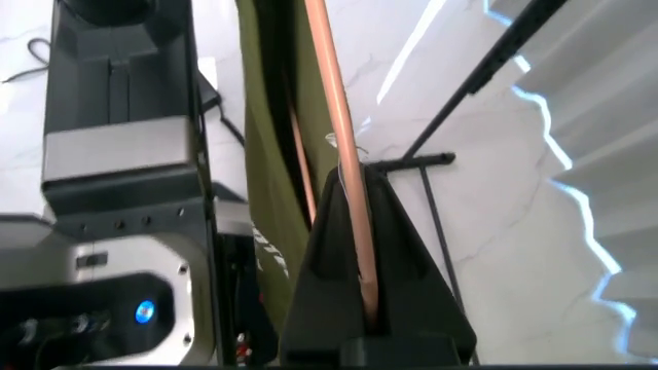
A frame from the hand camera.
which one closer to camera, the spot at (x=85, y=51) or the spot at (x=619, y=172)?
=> spot at (x=85, y=51)
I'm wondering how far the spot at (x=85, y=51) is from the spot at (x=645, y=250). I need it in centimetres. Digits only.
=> 144.6
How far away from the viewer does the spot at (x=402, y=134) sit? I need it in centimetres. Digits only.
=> 120.7
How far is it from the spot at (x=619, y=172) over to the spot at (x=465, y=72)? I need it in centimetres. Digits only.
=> 62.6
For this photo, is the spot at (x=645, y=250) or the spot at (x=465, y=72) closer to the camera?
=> spot at (x=645, y=250)
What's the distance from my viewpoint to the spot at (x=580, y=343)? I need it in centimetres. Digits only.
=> 104.3
